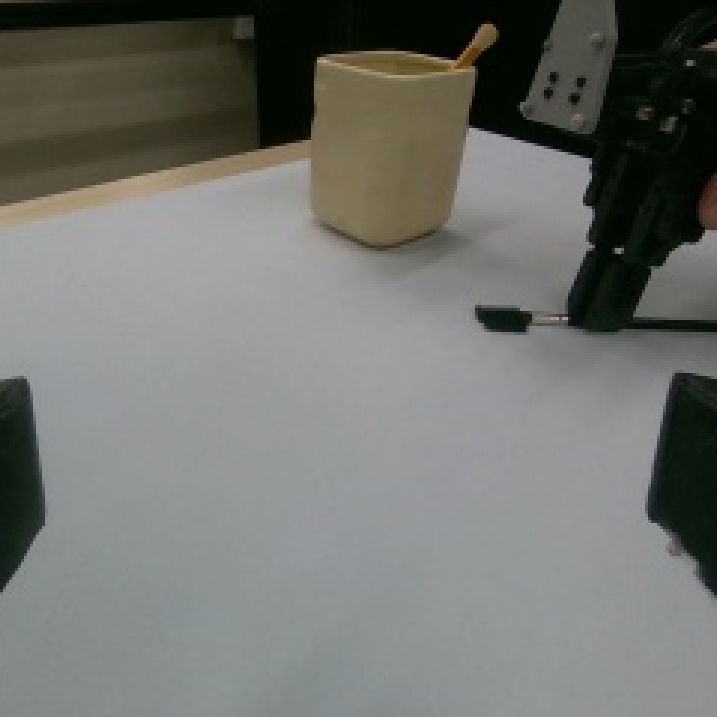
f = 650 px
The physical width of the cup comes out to 97 millimeters.
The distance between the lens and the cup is 378 millimeters.
